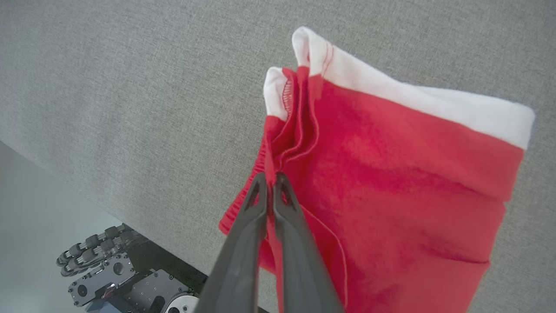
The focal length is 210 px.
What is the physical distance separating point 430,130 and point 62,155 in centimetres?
33.5

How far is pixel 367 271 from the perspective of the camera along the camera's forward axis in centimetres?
15.3

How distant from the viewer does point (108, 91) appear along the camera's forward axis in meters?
0.192

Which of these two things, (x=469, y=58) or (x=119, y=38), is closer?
(x=469, y=58)

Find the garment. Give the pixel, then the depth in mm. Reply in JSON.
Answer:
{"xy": [391, 183], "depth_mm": 149}

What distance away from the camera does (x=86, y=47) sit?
197 mm

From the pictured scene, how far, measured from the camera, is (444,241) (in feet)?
0.472

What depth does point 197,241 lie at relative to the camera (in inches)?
7.42

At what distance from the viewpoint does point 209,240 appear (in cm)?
18.4

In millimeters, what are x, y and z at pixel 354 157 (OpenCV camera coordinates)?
(56, 1, 153)

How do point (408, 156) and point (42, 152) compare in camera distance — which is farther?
point (42, 152)

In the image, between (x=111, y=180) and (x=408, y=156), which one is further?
(x=111, y=180)

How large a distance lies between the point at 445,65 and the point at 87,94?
0.304m

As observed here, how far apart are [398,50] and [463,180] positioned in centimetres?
10.1

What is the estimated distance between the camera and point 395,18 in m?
0.151

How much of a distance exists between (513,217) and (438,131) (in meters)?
0.078

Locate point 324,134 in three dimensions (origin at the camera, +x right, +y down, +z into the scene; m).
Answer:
(0.035, -0.015, 0.156)

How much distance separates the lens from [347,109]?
6.07 inches
